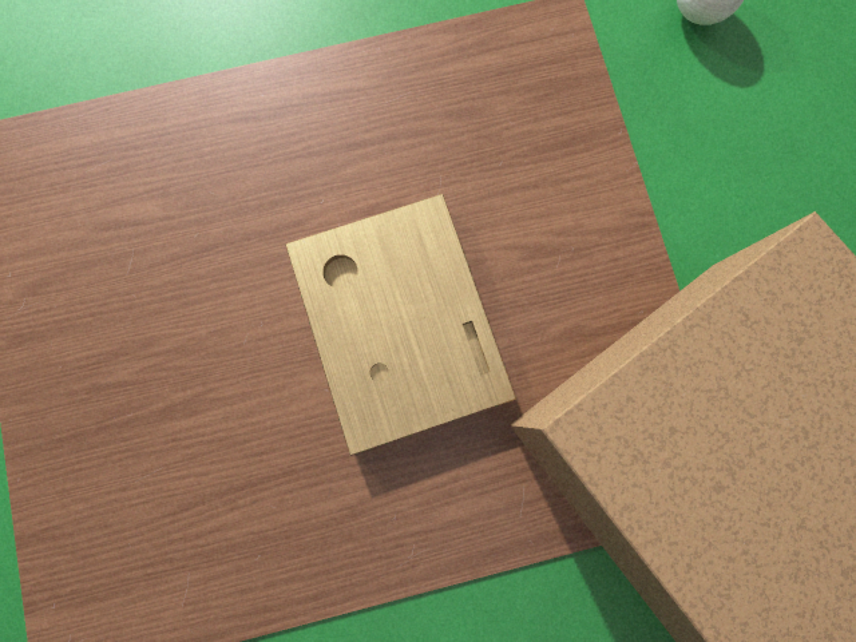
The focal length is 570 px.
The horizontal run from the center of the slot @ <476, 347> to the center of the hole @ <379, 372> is 0.05 m.
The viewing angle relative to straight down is 9 degrees.
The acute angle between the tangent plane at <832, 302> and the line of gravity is 90 degrees.
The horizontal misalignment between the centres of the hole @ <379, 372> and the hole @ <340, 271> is 0.06 m.
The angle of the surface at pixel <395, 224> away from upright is 90 degrees.
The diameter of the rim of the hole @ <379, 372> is 0.01 m.
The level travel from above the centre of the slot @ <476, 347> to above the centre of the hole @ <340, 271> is 0.09 m.
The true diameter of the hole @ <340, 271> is 0.02 m.
